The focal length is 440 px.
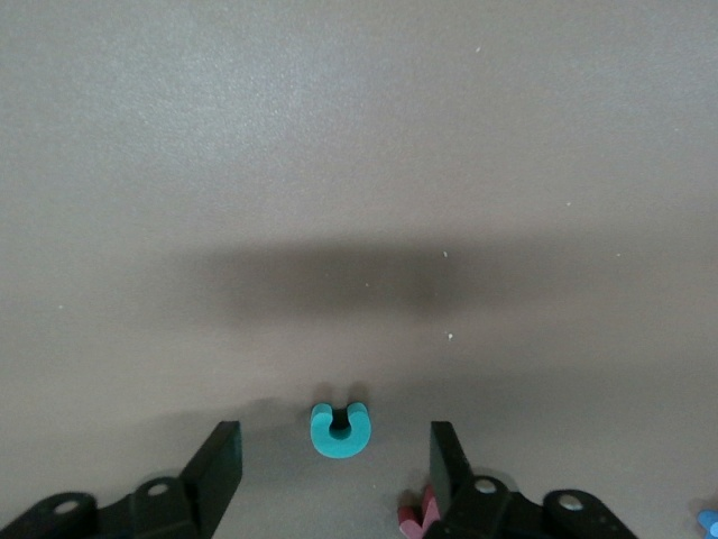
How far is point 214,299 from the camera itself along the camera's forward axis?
6.61 inches

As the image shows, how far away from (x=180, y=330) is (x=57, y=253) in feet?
0.169

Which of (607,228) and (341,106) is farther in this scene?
(607,228)

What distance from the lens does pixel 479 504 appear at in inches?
4.08

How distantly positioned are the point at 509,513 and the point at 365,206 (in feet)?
0.361

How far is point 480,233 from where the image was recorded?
173mm

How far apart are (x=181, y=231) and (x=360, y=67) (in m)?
0.089

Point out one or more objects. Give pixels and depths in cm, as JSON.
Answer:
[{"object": "dark red letter", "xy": [415, 518], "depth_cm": 19.5}]

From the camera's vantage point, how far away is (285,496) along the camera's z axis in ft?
0.621

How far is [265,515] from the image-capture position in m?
0.190

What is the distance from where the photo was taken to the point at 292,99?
0.156m

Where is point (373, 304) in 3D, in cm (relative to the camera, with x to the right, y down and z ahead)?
(0.4, 1.2, 17.5)

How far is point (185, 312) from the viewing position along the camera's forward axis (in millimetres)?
168

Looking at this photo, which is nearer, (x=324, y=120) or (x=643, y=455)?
(x=324, y=120)

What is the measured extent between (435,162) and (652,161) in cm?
9.0

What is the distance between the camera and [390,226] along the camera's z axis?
0.169 meters

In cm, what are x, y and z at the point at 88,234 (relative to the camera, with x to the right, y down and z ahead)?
(-10.1, -1.5, 15.8)
